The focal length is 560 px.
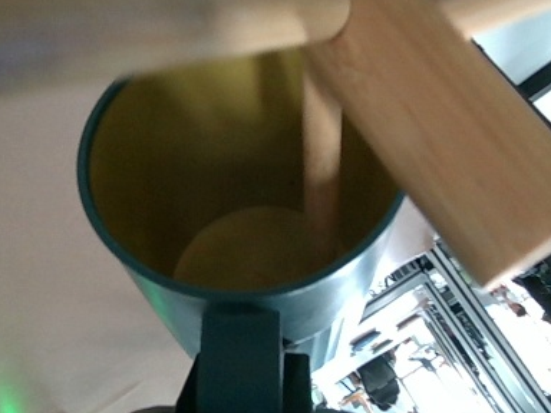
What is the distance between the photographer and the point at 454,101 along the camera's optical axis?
8.9cm

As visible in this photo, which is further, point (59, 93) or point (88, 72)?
point (59, 93)

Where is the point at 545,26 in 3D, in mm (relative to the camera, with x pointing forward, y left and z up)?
(796, -395, 264)

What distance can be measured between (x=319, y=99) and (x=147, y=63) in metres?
0.049

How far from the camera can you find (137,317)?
35.72 inches

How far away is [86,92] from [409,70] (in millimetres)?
383

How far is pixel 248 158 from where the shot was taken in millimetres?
178

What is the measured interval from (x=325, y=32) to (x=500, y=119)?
0.108 ft

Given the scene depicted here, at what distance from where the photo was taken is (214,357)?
11.9cm

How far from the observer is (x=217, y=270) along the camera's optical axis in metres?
0.187

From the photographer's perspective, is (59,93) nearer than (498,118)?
No

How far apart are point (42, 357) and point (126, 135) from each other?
794 mm

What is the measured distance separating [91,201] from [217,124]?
0.162ft

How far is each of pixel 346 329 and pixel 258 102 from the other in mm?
70

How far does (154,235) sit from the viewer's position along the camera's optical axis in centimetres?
17.1

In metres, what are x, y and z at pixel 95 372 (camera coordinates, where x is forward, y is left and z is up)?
(1.038, 0.333, -0.306)

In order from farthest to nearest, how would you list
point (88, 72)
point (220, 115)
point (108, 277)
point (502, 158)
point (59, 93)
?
point (108, 277)
point (59, 93)
point (220, 115)
point (502, 158)
point (88, 72)

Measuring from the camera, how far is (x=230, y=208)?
0.637ft

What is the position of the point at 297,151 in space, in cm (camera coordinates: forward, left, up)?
(17.4, -0.7, 1.7)

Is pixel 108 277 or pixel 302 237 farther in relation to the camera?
pixel 108 277

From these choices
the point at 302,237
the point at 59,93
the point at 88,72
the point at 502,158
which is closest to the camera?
the point at 88,72

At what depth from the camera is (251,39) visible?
0.079 meters

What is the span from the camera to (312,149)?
0.122 meters
